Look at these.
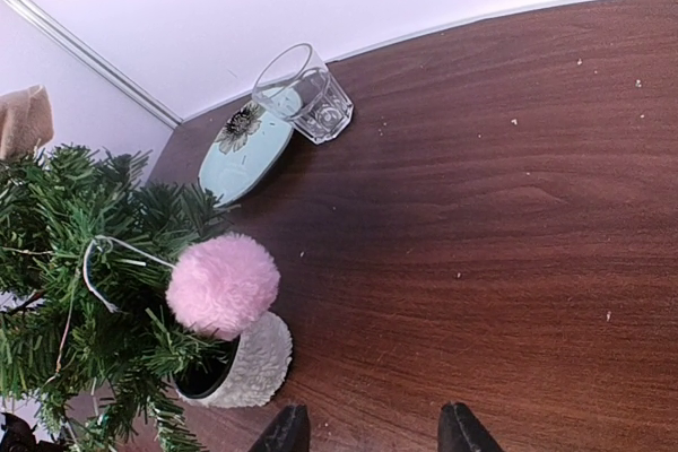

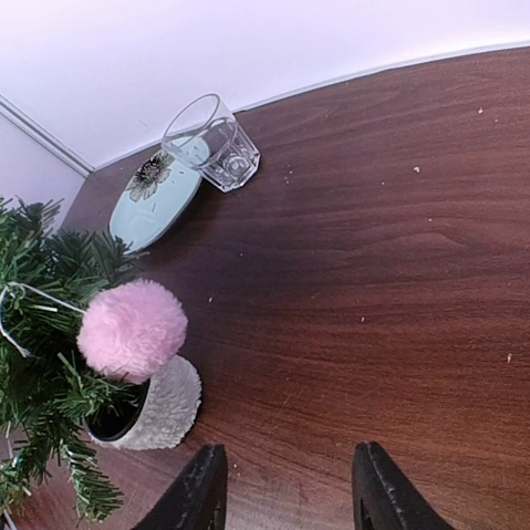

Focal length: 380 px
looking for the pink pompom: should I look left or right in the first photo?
Left.
